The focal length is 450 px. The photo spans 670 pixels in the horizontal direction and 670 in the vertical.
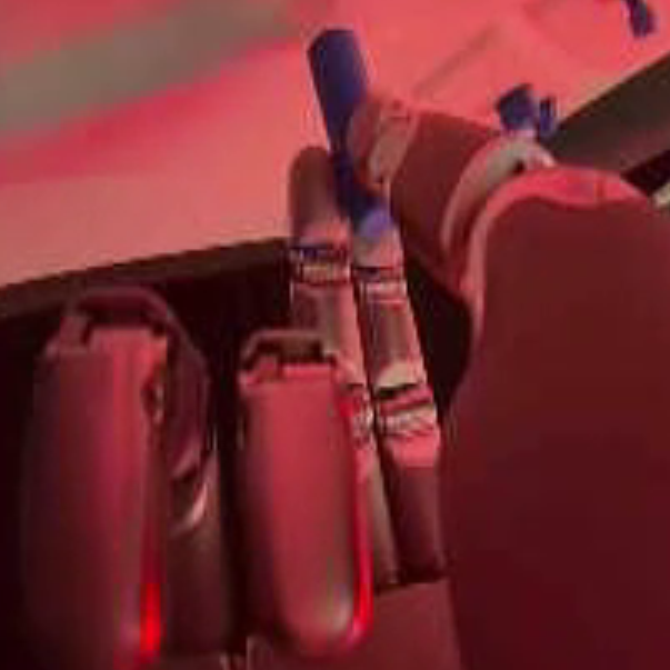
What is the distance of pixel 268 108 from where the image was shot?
7.17 inches

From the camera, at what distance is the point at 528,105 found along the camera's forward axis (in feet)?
0.702

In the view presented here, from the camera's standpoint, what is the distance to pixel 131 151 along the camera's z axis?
172 mm

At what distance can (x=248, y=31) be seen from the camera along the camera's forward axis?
0.138 meters

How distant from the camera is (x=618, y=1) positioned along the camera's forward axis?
0.158 m

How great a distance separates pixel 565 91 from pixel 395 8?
154mm

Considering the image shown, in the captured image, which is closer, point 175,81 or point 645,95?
point 175,81

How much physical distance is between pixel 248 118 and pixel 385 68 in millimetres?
61

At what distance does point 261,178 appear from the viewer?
9.44 inches

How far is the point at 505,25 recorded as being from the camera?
169mm

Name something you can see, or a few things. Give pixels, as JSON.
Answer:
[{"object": "small blue peg", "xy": [341, 85]}]

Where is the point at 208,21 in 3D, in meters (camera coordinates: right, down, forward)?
(-0.044, -0.076, 0.128)

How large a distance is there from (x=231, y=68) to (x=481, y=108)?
150mm

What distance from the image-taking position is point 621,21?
0.573ft

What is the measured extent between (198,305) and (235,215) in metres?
0.125

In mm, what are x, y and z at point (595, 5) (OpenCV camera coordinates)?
(112, -125, 159)

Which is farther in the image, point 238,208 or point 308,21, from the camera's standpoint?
point 238,208
